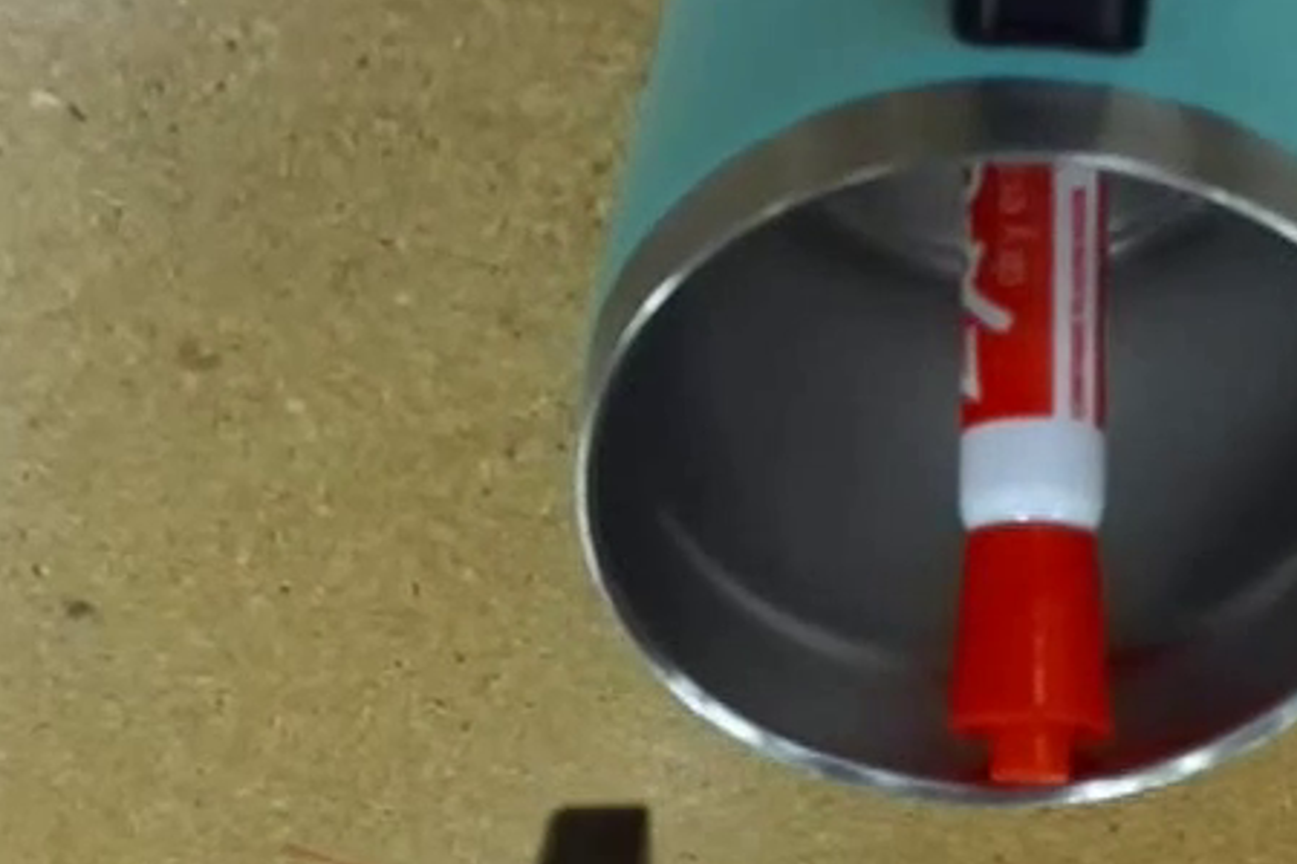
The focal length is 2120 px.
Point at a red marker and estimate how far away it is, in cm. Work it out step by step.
Position in the image: (1029, 700)
Edges: (960, 475), (1102, 475)
Size in pixels = 1102 − 960 = 142 px
Actual size ≈ 1.6 cm
Depth = focal length × actual size ÷ size in pixels = 2120 × 1.6 ÷ 142 = 23.9 cm
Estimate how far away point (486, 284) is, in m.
0.34
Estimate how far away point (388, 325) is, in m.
0.34
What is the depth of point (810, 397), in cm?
25.7
